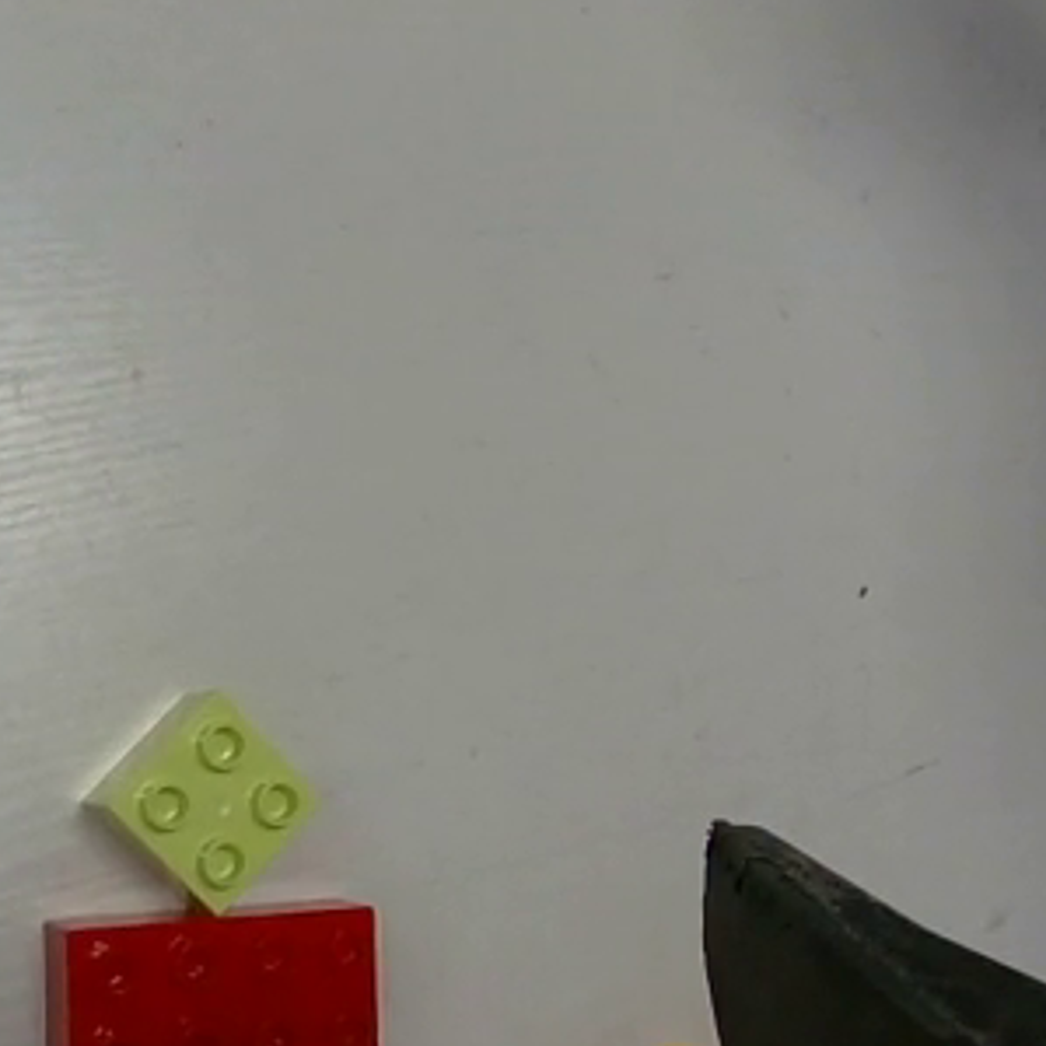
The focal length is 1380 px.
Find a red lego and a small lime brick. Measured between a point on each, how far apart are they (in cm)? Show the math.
Red lego: pixel (162, 1002), depth ≈ 26.0 cm
Small lime brick: pixel (208, 799), depth ≈ 26.6 cm
Difference across the image ≈ 3.9 cm
Depth difference = 26.6 - 26.0 = 0.6 cm
Total distance = √(difference across the image² + depth difference²) = √(3.9² + 0.6²) = 3.9 cm
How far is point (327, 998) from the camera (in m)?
0.274
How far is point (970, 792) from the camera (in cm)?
38.5
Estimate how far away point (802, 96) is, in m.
0.369
